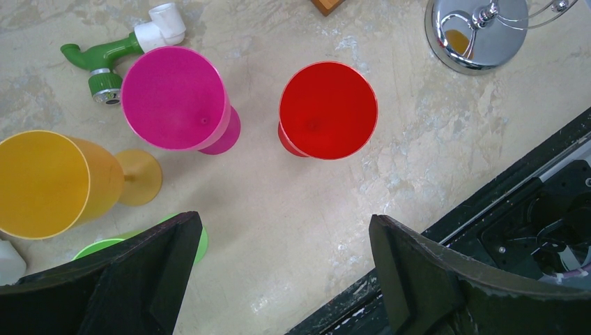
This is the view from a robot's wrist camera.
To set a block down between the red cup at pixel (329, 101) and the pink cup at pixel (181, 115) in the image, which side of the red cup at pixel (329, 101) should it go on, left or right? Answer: Left
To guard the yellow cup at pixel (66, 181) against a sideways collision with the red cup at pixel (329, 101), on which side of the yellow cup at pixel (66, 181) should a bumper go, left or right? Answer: Right
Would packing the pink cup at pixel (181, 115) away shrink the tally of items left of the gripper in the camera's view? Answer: Yes
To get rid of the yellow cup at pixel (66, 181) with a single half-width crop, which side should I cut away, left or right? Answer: Left
